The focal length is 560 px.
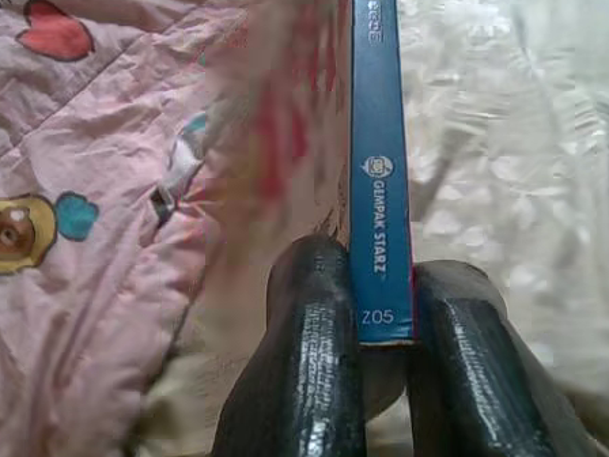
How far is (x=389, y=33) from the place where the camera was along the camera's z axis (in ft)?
0.383

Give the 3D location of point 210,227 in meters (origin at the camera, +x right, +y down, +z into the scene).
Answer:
(-0.070, 0.000, 0.411)

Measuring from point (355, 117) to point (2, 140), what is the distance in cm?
42.2

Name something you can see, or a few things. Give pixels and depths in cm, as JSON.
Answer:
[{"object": "thin blue book", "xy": [382, 133], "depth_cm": 9.8}]

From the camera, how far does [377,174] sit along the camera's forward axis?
0.304ft

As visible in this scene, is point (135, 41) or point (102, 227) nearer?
point (102, 227)

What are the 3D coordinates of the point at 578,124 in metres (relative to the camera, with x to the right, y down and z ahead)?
(0.260, -0.099, 0.507)

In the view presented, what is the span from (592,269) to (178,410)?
0.315 metres

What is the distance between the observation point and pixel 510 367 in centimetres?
6.1

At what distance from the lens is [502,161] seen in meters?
0.477

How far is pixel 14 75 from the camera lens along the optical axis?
46.2 cm

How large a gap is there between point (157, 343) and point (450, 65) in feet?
1.304

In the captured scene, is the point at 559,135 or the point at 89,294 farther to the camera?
the point at 559,135

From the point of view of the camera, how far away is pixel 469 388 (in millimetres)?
60

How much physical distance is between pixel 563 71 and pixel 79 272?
496mm

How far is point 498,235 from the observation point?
425 mm

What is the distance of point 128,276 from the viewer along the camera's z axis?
0.379 metres

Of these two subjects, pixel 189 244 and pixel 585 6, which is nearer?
pixel 189 244
